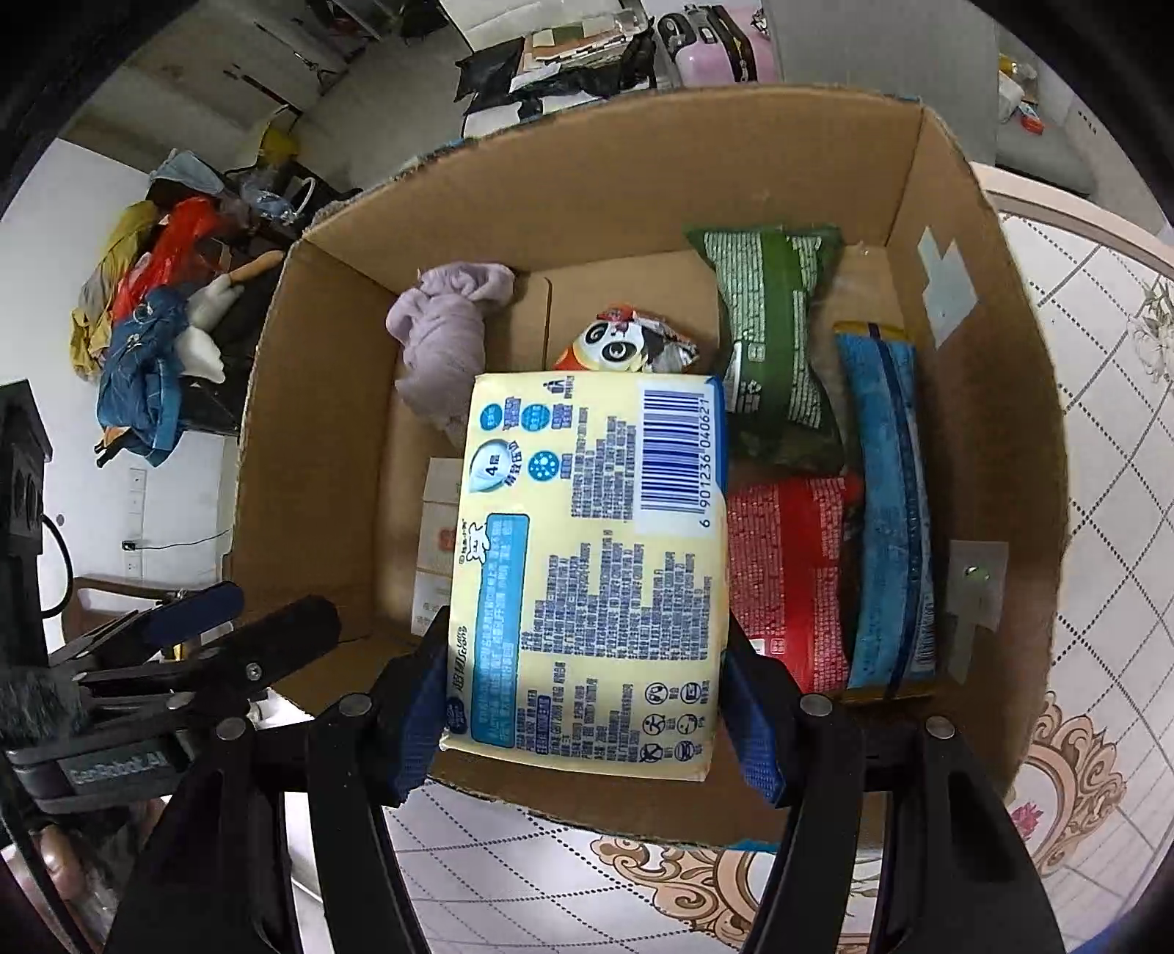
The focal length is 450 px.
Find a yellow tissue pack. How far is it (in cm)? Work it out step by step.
Location: (588, 573)
Opposite edges: (452, 570), (727, 579)
Size in the image = √((727 - 452)² + (579 - 570)²) = 275 px
Actual size ≈ 6.1 cm
Depth = focal length · actual size / size in the image = 450 · 6.1 / 275 = 10.0 cm
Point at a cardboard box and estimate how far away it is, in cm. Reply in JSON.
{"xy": [316, 412], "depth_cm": 23.6}
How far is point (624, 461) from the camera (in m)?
0.099
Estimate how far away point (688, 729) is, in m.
0.086
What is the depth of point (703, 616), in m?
0.091
